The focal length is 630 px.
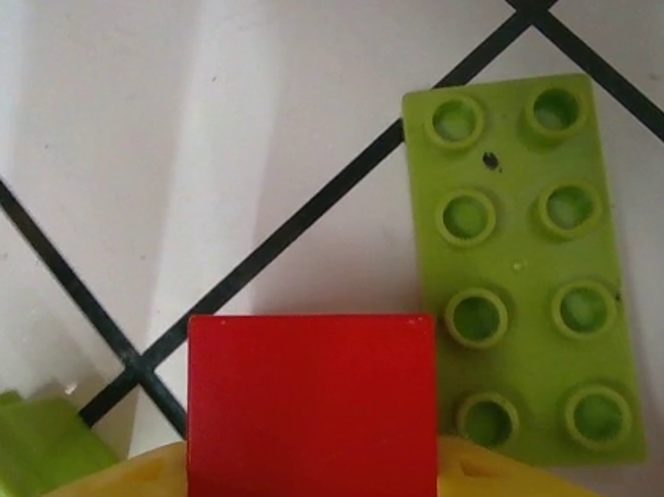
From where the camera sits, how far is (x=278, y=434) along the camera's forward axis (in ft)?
0.25

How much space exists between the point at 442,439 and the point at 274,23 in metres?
0.08

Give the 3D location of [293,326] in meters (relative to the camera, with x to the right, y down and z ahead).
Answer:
(-0.005, 0.010, 0.077)

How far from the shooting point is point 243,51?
0.12m

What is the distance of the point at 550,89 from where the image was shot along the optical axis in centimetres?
10.6

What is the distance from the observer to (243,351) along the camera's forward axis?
0.08 metres

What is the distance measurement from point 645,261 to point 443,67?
1.96 inches

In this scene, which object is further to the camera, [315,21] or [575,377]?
[315,21]

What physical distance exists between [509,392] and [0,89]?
0.379ft

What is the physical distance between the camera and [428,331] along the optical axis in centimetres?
7.8

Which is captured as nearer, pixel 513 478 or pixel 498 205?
pixel 513 478

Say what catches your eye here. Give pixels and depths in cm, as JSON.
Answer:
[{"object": "red brick", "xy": [312, 450], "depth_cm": 7.5}]

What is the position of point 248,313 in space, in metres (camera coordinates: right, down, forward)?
(-0.016, 0.012, 0.116)

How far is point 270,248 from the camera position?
117mm

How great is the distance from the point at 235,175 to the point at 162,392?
4.3 cm

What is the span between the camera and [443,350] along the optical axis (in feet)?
0.33

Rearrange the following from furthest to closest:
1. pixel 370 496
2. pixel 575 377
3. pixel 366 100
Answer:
1. pixel 366 100
2. pixel 575 377
3. pixel 370 496

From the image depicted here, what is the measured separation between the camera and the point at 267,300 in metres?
0.12
